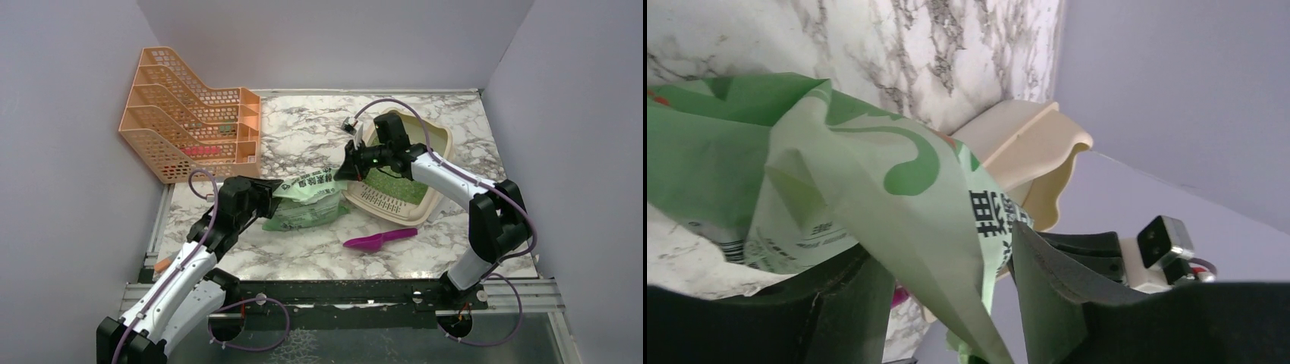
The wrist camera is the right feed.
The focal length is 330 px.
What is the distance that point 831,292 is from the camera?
73 mm

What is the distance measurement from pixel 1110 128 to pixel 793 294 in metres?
0.916

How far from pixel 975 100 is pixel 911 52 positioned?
17.7 centimetres

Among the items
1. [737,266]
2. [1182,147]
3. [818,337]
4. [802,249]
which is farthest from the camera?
[1182,147]

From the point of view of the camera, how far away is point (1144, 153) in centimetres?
88.0

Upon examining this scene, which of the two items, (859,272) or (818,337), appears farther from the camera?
(859,272)

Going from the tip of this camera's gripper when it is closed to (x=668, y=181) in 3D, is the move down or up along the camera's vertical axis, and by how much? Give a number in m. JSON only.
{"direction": "up", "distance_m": 0.021}

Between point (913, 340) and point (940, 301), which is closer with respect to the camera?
point (940, 301)

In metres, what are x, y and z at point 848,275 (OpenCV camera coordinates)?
(-0.032, 0.023, 0.085)

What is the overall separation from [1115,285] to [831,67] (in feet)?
0.782

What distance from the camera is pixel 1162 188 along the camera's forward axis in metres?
0.917

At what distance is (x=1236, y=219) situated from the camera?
859mm

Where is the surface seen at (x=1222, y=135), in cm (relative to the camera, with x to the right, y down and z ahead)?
(53.7, -10.8, 69.5)

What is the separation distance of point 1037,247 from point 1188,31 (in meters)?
0.636

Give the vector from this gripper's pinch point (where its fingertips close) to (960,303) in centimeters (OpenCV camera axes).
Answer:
(0.4, 1.6, -5.2)

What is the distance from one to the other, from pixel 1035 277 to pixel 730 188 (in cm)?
14.3

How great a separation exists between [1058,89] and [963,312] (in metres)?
0.834

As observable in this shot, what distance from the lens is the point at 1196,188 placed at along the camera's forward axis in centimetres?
88.3

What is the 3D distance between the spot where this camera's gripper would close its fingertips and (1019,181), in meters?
0.255

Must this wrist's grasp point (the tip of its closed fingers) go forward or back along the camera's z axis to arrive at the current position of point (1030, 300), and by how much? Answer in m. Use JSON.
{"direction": "back", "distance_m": 0.044}

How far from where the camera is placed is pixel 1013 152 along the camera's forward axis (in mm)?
408

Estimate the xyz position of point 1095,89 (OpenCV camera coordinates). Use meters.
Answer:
(0.295, -0.229, 0.780)

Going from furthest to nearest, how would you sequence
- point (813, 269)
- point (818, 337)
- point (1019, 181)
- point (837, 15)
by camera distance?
1. point (1019, 181)
2. point (837, 15)
3. point (813, 269)
4. point (818, 337)

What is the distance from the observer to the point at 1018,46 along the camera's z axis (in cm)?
51.6

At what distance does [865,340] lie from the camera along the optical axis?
97 mm

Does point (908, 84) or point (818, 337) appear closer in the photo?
point (818, 337)

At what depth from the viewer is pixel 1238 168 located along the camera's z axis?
0.748m
